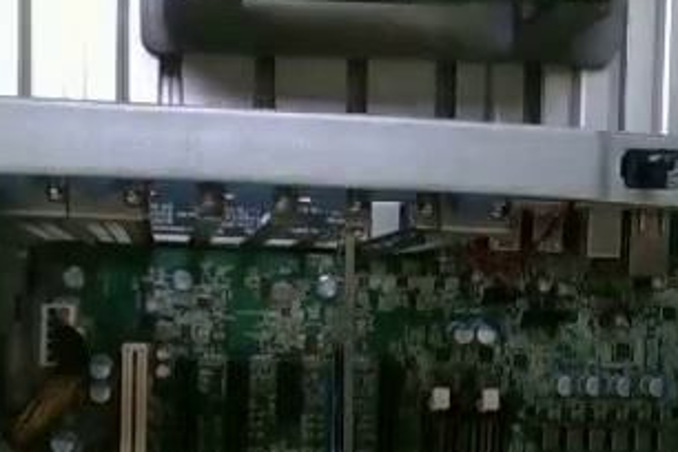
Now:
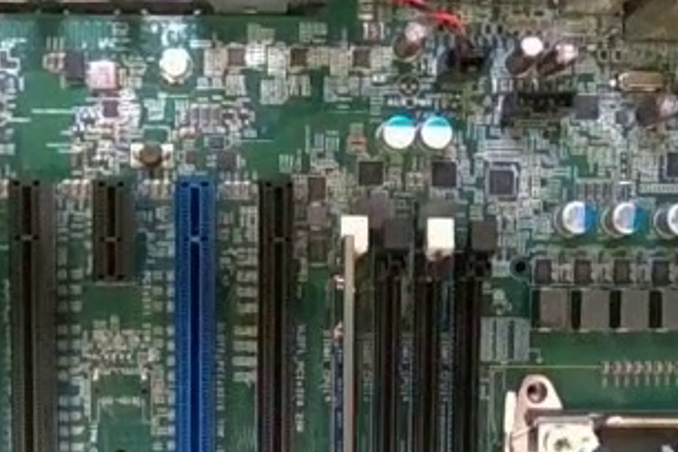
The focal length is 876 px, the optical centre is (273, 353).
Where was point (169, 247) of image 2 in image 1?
[319, 398]
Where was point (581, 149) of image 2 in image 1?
[567, 341]
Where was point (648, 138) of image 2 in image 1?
[605, 335]
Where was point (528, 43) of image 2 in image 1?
[541, 282]
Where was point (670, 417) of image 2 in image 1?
out of view
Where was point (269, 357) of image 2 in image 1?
out of view
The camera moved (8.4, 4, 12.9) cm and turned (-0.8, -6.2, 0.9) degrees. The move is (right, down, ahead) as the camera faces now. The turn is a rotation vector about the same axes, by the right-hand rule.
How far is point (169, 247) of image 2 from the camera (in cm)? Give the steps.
In image 1: (319, 398)
Lens distortion: small
Without the rotation = (319, 398) rotated by (0.8, 6.2, -0.9) degrees = (416, 385)
Shift in x = 416 - 169 = 247 px
Pixels from centre = 416 - 273 = 143 px
Depth = (focal length · move right - pixels from centre · move ahead) / shift = (876 · 8.4 - 143 · 12.9) / 247 = (7358.4 - 1844.7) / 247 = 5513.7 / 247 = 22.3 cm
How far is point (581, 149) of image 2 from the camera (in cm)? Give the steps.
In image 1: (567, 341)
Lens distortion: small
Without the rotation = (567, 341) rotated by (0.8, 6.2, -0.9) degrees = (677, 322)
Shift in y = 322 - 149 = 173 px
Pixels from centre = 322 - 353 = -31 px
Depth = (focal length · move down - pixels from centre · move ahead) / shift = (876 · 4 - (-31) · 12.9) / 173 = (3504 - (-399.9)) / 173 = 3903.9 / 173 = 22.6 cm
